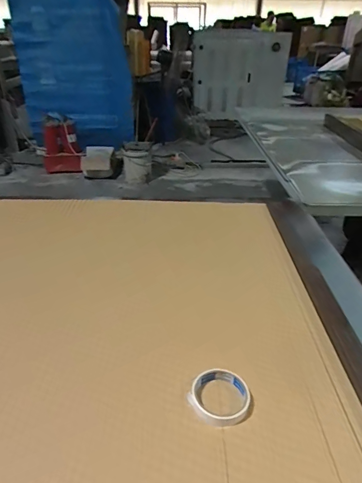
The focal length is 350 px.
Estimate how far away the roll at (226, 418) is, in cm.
55.4
